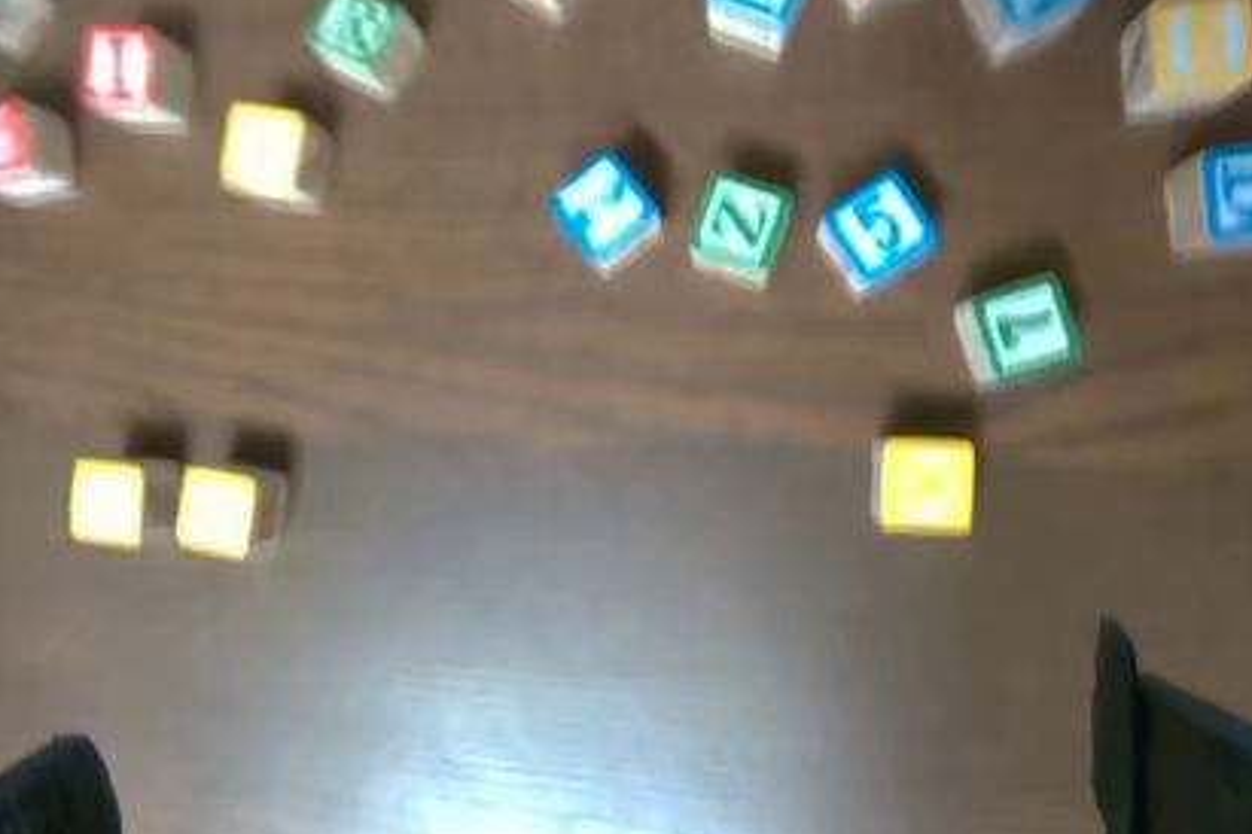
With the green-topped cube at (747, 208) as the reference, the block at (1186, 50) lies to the right in the picture.
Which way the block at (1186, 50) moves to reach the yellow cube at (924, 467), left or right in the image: left.
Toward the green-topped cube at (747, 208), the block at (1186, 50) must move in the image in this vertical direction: down.
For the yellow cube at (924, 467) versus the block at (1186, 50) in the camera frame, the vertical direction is down.
